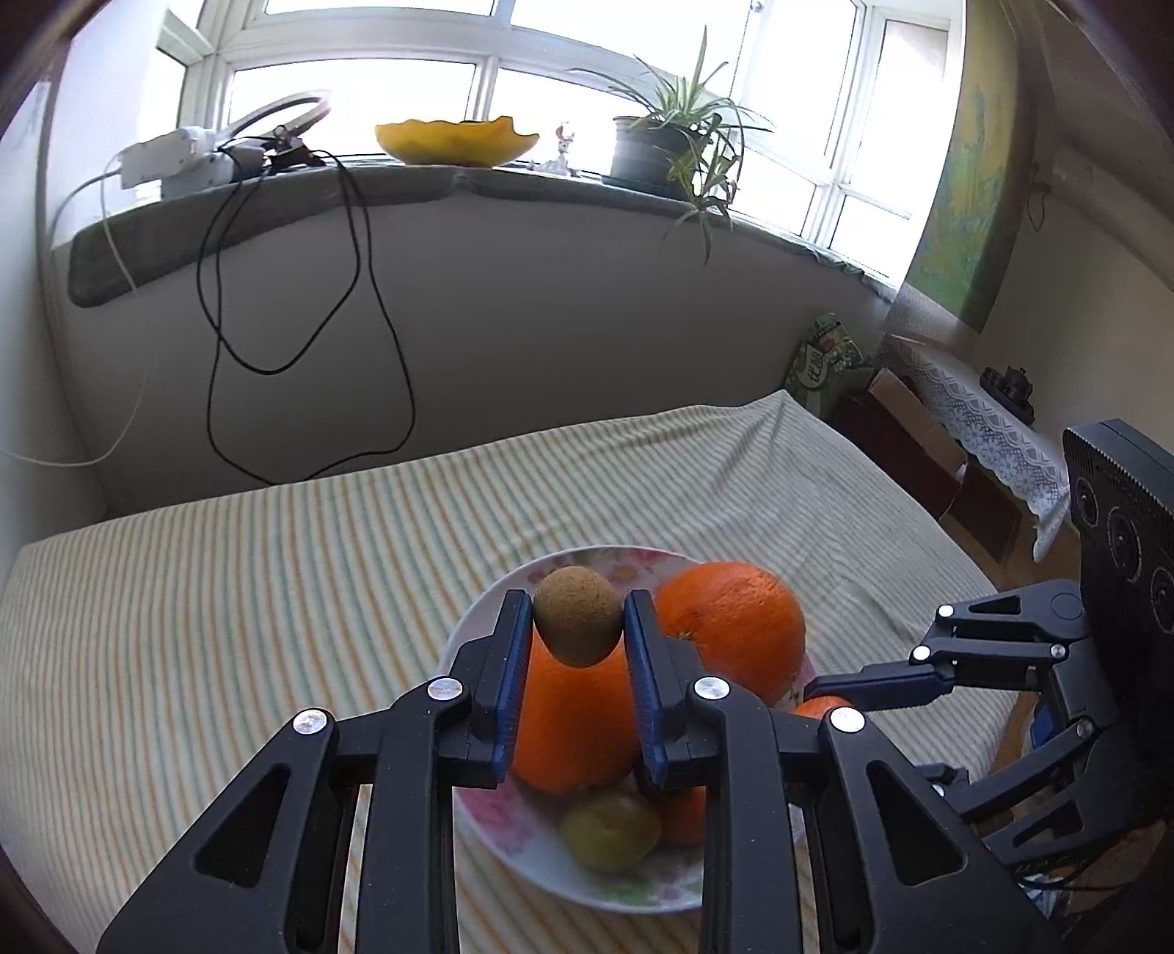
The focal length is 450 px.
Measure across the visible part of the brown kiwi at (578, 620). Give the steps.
True size ≈ 2.7 cm
Opposite edges: (578, 566), (578, 668)
Size in the image = 668 - 566 = 102 px
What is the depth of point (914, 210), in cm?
118.5
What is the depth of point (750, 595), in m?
0.166
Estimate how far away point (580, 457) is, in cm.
33.3
